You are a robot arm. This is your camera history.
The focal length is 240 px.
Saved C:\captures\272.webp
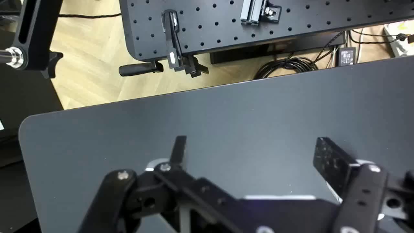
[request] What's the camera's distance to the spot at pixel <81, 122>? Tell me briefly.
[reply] Maybe 0.503 m.
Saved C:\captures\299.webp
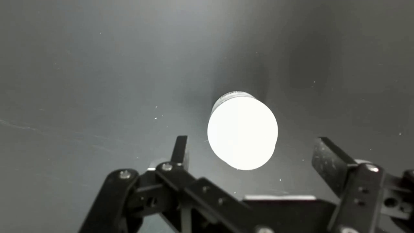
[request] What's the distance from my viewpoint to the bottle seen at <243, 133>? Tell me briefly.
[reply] Around 0.174 m.
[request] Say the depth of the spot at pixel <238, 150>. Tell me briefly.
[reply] About 0.176 m.
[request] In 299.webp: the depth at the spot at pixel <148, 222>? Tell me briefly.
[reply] 0.294 m from the camera.
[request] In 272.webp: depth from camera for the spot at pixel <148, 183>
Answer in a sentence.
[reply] The depth is 0.112 m.
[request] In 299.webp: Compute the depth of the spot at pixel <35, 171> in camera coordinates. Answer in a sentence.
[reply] It's about 0.288 m away.
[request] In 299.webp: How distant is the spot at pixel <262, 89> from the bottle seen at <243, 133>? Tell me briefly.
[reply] Approximately 0.097 m.
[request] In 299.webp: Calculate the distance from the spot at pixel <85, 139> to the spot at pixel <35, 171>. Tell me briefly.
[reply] Somewhere around 0.079 m.
